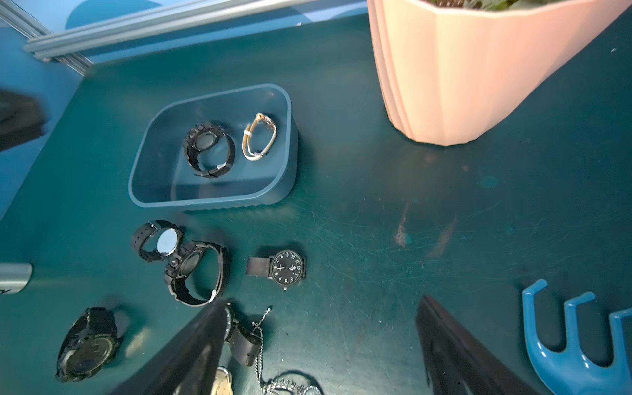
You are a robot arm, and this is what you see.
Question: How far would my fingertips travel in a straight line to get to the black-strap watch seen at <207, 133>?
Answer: 0.338 m

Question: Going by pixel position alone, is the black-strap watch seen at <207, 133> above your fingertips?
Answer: yes

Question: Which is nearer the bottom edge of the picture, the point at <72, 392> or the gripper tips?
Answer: the point at <72, 392>

